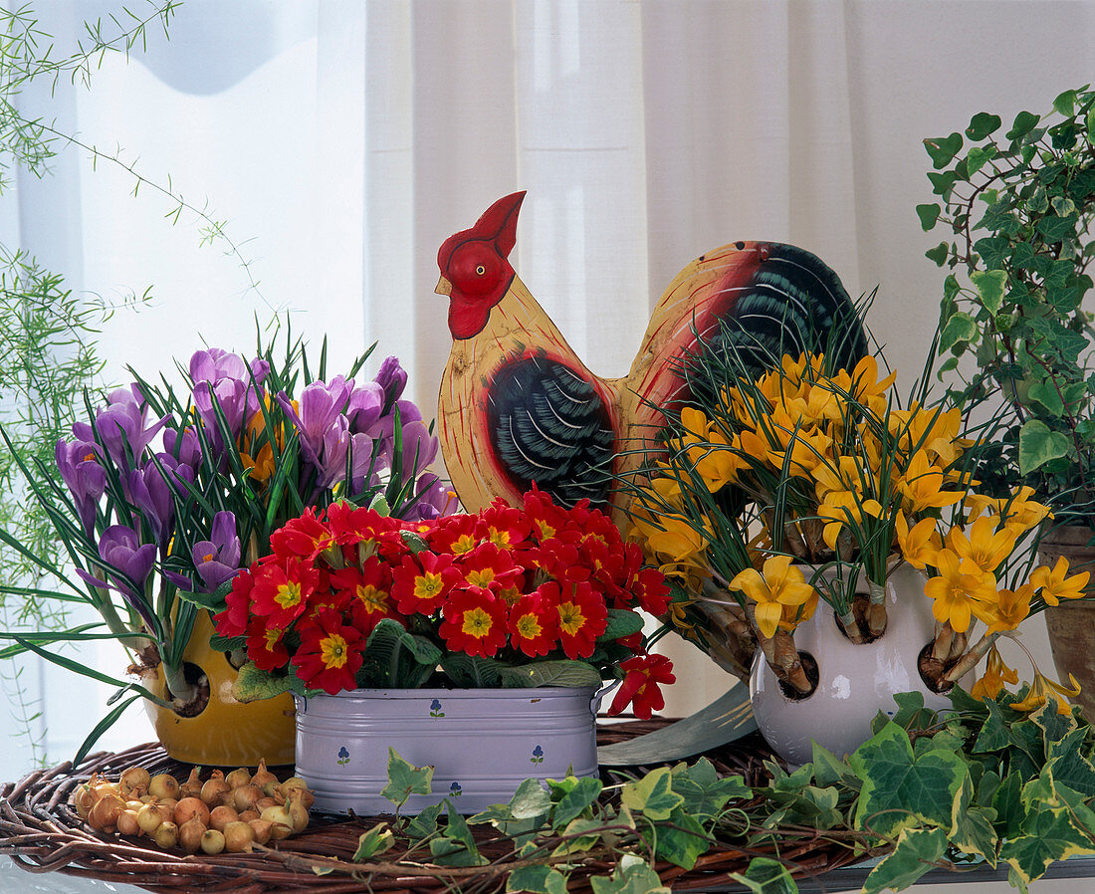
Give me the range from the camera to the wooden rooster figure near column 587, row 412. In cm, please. Looks like 85.3 centimeters.
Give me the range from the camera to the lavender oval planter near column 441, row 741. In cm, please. Looks like 70.9 centimeters.
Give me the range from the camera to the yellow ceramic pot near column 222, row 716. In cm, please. Looks like 79.5 centimeters.
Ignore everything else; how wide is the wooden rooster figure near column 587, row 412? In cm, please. About 25.7 centimeters across.
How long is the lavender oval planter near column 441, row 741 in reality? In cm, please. Estimated 15.1 centimeters.
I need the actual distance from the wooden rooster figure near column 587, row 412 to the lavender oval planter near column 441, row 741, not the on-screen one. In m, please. Somewhere around 0.236 meters.
